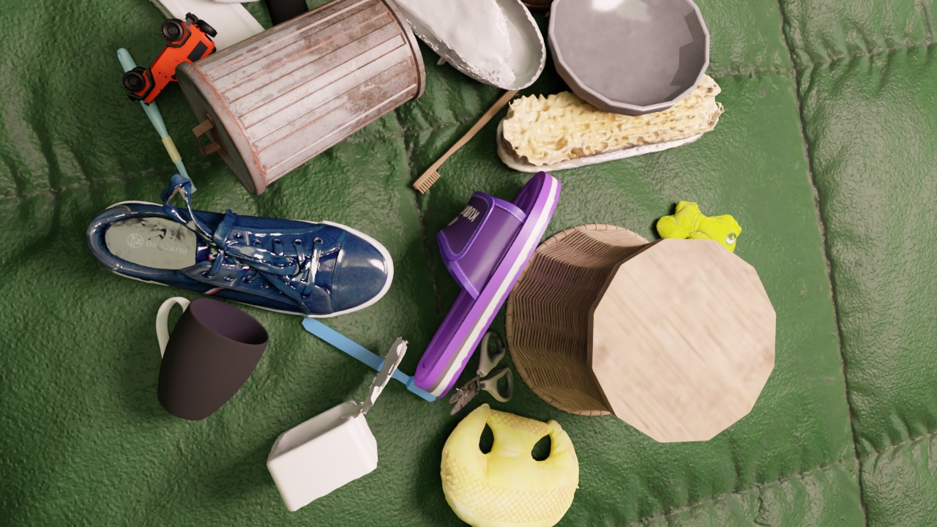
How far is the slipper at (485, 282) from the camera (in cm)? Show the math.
Edge pixels: (545, 172), (416, 386)
Actual size across the view ≈ 26.4 cm
Apparent size = √((545 − 416)² + (386 − 172)²) = 250 px
Focal length ≈ 670 px
Depth = focal length × actual size / apparent size = 670 × 26.4 / 250 = 70.8 cm
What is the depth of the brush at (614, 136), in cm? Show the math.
Edge pixels: (497, 138), (723, 112)
Actual size across the view ≈ 25.8 cm
Apparent size = √((723 − 497)² + (138 − 112)²) = 227 px
Depth = focal length × actual size / apparent size = 670 × 25.8 / 227 = 76.1 cm
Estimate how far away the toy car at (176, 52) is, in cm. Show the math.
Edge pixels: (128, 97), (214, 29)
Actual size across the view ≈ 10.5 cm
Apparent size = √((214 − 128)² + (97 − 29)²) = 110 px
Depth = focal length × actual size / apparent size = 670 × 10.5 / 110 = 64.0 cm
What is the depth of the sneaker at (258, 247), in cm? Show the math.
Edge pixels: (94, 218), (390, 284)
Actual size across the view ≈ 29.2 cm
Apparent size = √((390 − 94)² + (284 − 218)²) = 303 px
Depth = focal length × actual size / apparent size = 670 × 29.2 / 303 = 64.6 cm
